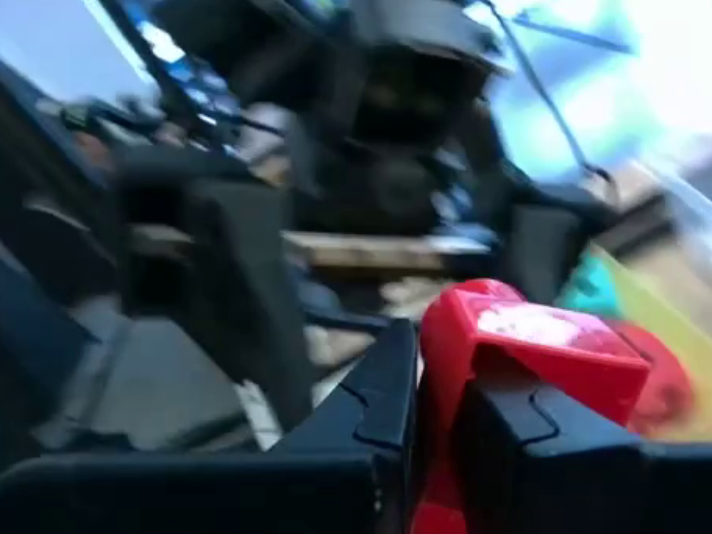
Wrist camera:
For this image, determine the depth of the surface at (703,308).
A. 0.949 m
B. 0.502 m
B. 0.502 m
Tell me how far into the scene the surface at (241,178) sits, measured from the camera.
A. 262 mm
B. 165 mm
B. 165 mm
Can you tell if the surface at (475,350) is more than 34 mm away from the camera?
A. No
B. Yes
B. Yes
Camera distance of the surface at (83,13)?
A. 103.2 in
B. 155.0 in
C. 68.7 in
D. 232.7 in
A. 103.2 in
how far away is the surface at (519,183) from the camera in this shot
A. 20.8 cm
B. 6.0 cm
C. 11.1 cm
A. 20.8 cm
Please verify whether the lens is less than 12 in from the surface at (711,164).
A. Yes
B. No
B. No
